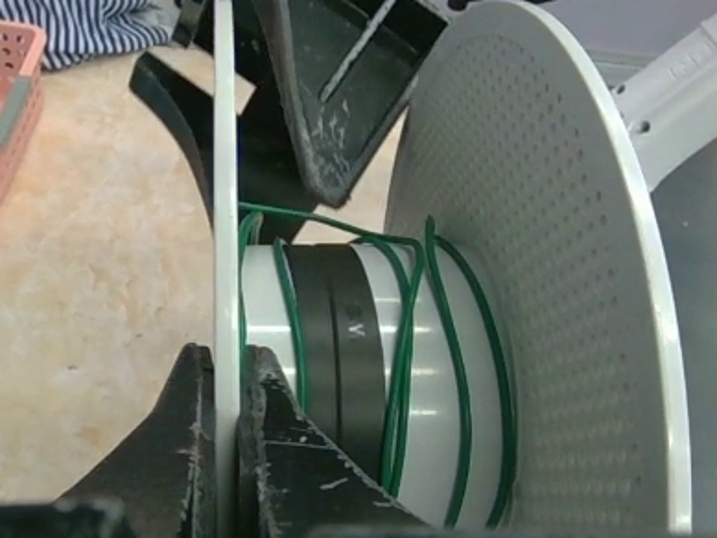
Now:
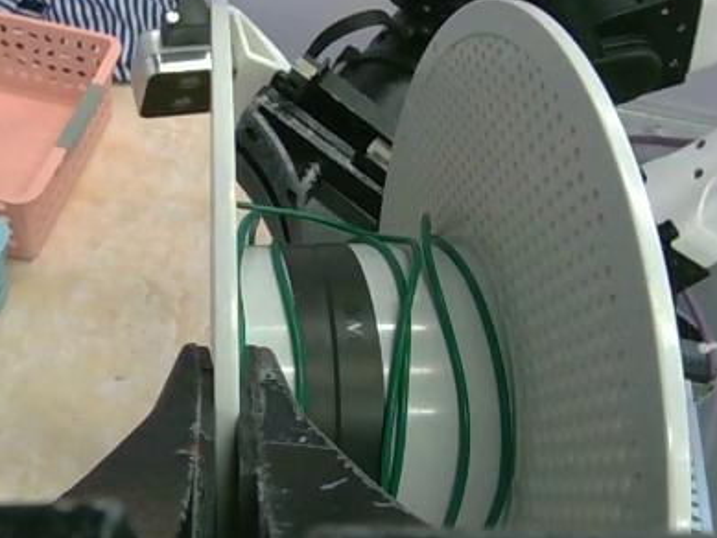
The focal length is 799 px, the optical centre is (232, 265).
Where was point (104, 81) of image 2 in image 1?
[32, 72]
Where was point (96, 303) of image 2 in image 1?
[44, 294]
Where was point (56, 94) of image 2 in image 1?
out of view
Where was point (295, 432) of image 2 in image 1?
on the gripper
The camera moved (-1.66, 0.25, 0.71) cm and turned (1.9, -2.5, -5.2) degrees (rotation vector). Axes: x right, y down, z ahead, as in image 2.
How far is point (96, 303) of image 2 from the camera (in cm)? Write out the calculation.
Same point in image 1: (44, 294)
Lens distortion: small
With the camera's turn undone = (44, 294) rotated by (-1.9, 2.5, 5.2) degrees = (77, 305)
Parallax in x = 77 - 96 = -19 px
Pixels from centre = 77 - 232 = -155 px
Depth = (focal length * move right - pixels from centre * move ahead) / parallax = (799 * (-1.66) - (-155) * 0.71) / (-19) = (-1326.34 - (-110.05)) / (-19) = -1216.29 / (-19) = 64.0 cm
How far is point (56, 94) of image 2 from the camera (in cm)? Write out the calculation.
Same point in image 1: out of view, so can't triangulate
Depth by eye ~ 76.4 cm
